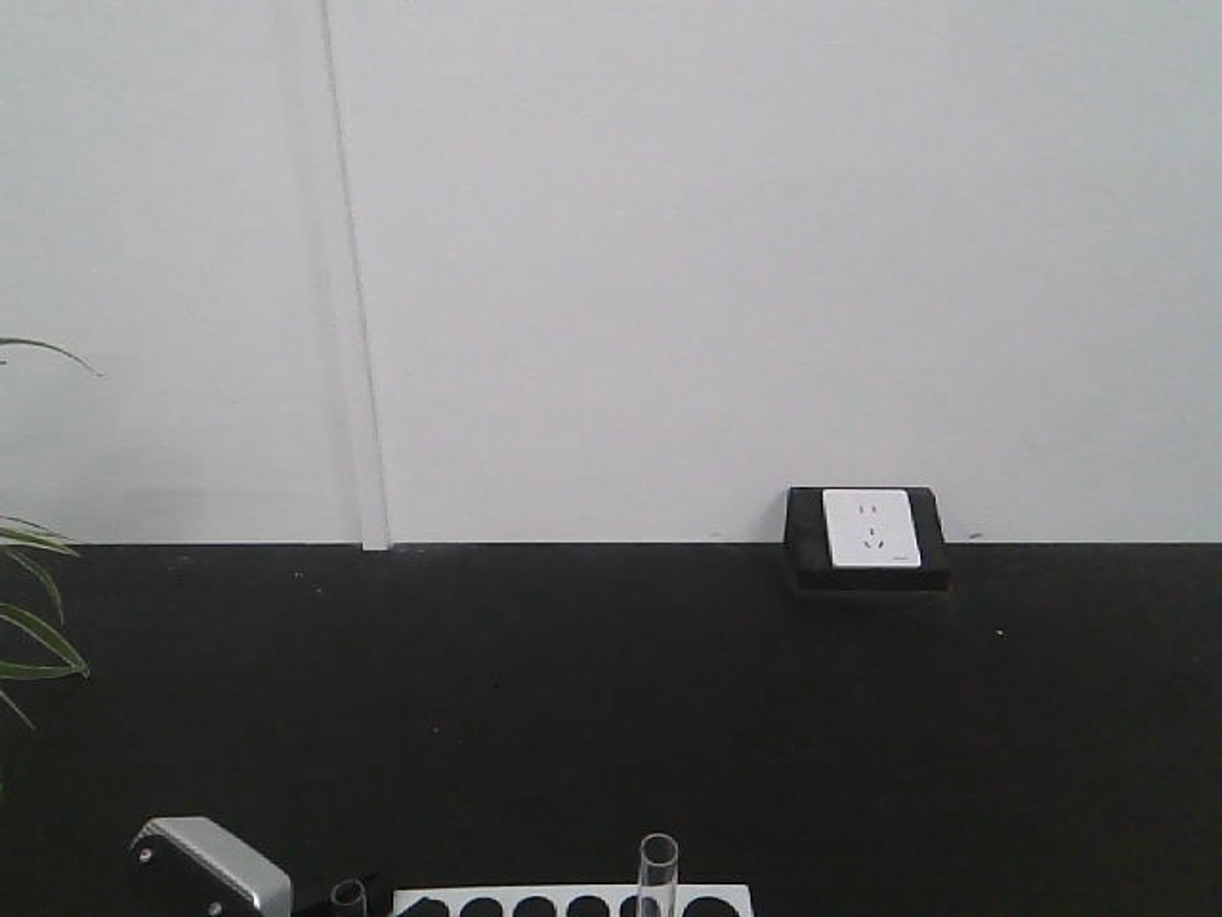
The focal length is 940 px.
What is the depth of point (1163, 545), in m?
0.996
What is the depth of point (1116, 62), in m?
0.802
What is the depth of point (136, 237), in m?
0.875
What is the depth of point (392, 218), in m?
0.862
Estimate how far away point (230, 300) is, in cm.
90.3
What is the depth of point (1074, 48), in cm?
80.5
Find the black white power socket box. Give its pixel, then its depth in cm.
(837, 539), 92.5 cm
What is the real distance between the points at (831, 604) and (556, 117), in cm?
52.2
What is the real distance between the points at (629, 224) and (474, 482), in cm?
31.0
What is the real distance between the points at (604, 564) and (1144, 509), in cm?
57.4
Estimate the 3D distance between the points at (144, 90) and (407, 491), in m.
0.436
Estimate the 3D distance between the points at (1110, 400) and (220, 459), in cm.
90.9
